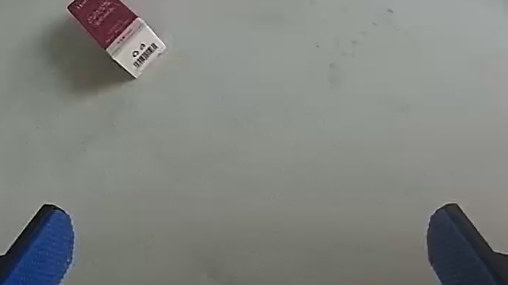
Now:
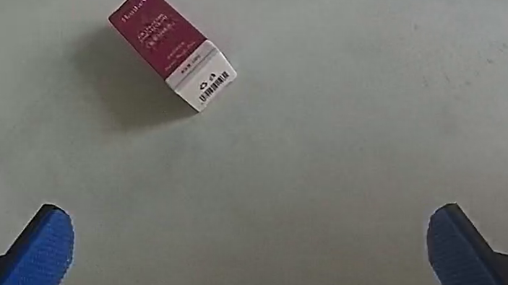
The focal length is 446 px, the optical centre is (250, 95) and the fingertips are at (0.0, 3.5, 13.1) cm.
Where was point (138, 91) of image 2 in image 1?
[91, 68]
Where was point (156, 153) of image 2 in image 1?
[102, 113]
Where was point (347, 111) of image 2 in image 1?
[251, 70]
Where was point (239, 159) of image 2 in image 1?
[164, 112]
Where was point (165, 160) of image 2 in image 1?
[109, 119]
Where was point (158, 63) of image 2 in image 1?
[101, 38]
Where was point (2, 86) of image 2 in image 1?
out of view
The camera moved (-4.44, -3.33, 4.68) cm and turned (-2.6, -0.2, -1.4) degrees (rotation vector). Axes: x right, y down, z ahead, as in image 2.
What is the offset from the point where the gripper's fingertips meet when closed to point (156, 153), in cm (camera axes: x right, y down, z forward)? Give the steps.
Match in image 1: (102, 113)
Lens distortion: small
Corrected for the turn = (102, 113) rotated by (2.6, 0.2, 1.4) degrees = (104, 89)
Parallax in y = 89 − 153 = -64 px
Pixels from centre = 89 − 95 = -6 px
Depth = (focal length × move down − pixels from centre × move ahead) ÷ parallax = (446 × (-3.33) − (-6) × 4.68) ÷ (-64) = (-1485.18 − (-28.08)) ÷ (-64) = -1457.1 ÷ (-64) = 22.8 cm
Right of the camera = (x − centre x) × depth ÷ focal length = (156 − 250) × 22.8 ÷ 446 = -4.8 cm
Down from the camera = (y − centre y) × depth ÷ focal length = (153 − 95) × 22.8 ÷ 446 = 3.0 cm
Offset = (right, down, depth) − fingertips = (-4.8, 3.0, 22.8) − (0.0, 3.5, 13.1) = (-4.8, -0.5, 9.7) cm
Would the fingertips close on that exact spot? no
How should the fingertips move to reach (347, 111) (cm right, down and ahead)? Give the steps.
Match in image 1: (251, 70)
Lens distortion: small
Corrected for the turn = (251, 70) rotated by (2.6, 0.2, 1.4) degrees = (253, 50)
Parallax in x = 253 − 347 = -94 px
Pixels from centre = 253 − 250 = 3 px
Depth = (focal length × move right − pixels from centre × move ahead) ÷ parallax = (446 × (-4.44) − 3 × 4.68) ÷ (-94) = (-1980.24 − 14.04) ÷ (-94) = -1994.28 ÷ (-94) = 21.2 cm
Right of the camera = (x − centre x) × depth ÷ focal length = (347 − 250) × 21.2 ÷ 446 = 4.6 cm
Down from the camera = (y − centre y) × depth ÷ focal length = (111 − 95) × 21.2 ÷ 446 = 0.8 cm
Offset = (right, down, depth) − fingertips = (4.6, 0.8, 21.2) − (0.0, 3.5, 13.1) = (4.6, -2.7, 8.1) cm
Would the fingertips close on that exact spot? no
